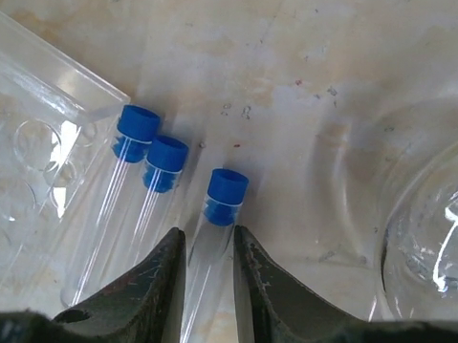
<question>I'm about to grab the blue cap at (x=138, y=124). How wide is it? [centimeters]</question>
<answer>roughly 1.2 centimeters</answer>
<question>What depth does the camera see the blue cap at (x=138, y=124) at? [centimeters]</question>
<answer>I'd say 13.5 centimeters.</answer>
